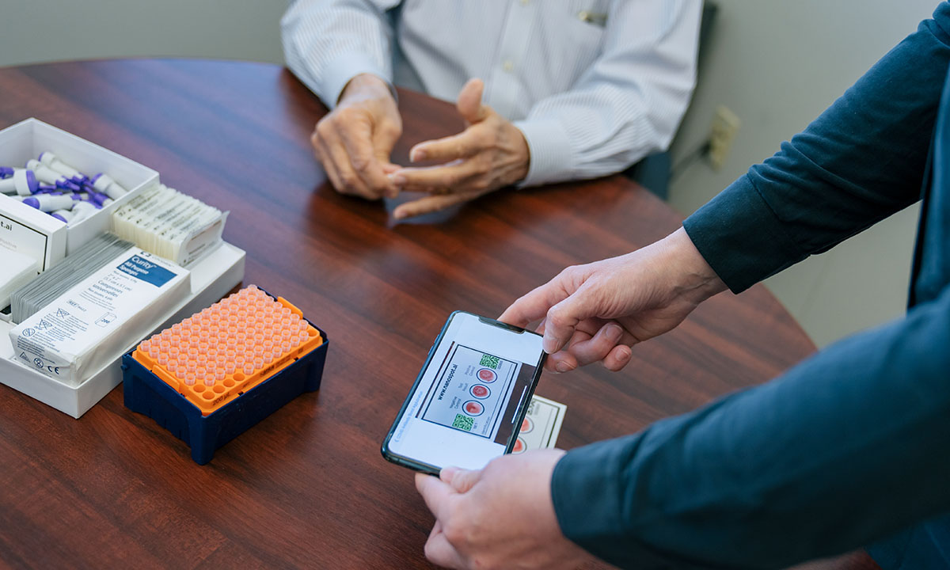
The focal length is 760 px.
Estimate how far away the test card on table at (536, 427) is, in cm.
76.6
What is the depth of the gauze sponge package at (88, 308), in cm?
67.3
